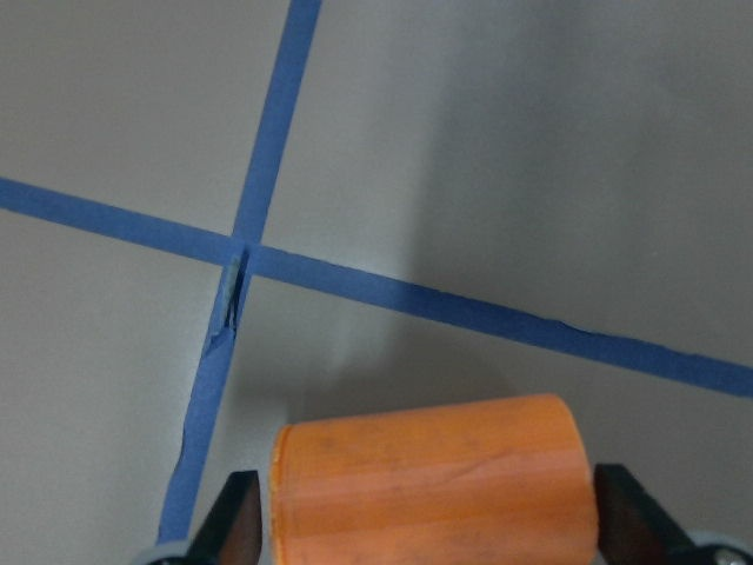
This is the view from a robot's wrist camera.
what's the in-plane offset to the orange cylinder from the tool tip's line
Give it in meters. Tell me briefly.
=> You'd go 0.001 m to the right and 0.014 m up.
